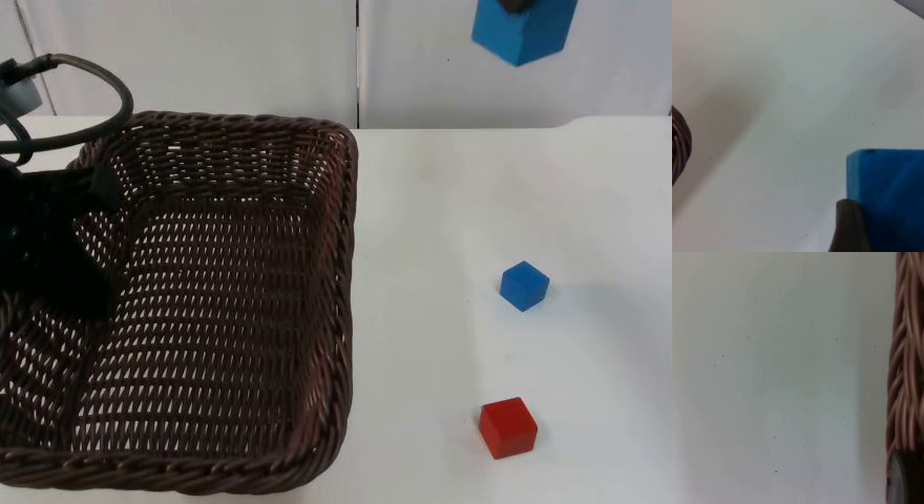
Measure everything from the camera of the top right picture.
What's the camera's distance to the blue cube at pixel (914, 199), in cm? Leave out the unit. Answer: 11.0
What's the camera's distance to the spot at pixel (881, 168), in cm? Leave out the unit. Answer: 11.5
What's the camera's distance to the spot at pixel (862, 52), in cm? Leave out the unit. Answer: 42.3
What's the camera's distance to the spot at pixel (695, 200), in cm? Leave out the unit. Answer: 38.8
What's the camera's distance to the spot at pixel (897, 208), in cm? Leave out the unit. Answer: 11.0
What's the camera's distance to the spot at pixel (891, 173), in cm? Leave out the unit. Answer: 11.4
